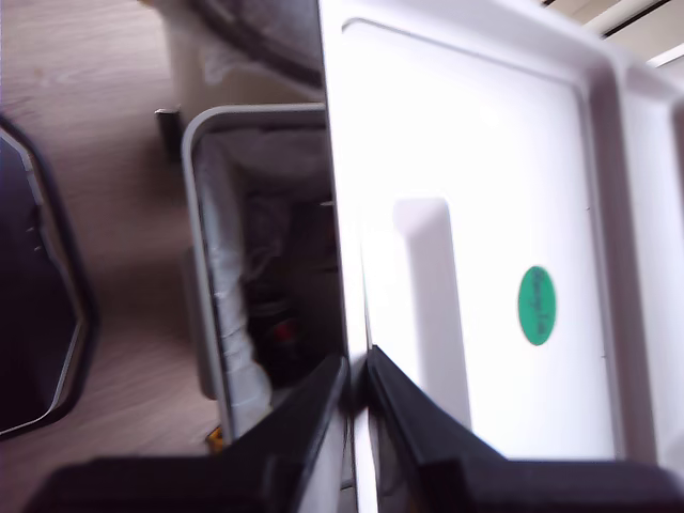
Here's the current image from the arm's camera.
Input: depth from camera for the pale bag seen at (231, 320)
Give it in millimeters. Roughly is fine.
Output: 284
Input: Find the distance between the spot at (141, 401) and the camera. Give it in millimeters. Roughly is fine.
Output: 885
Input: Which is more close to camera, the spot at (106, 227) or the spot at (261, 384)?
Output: spot at (261, 384)
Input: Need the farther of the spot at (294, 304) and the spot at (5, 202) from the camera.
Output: spot at (5, 202)
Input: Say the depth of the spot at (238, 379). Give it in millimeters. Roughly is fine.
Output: 283
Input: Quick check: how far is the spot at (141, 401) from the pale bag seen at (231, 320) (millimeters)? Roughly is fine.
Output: 711
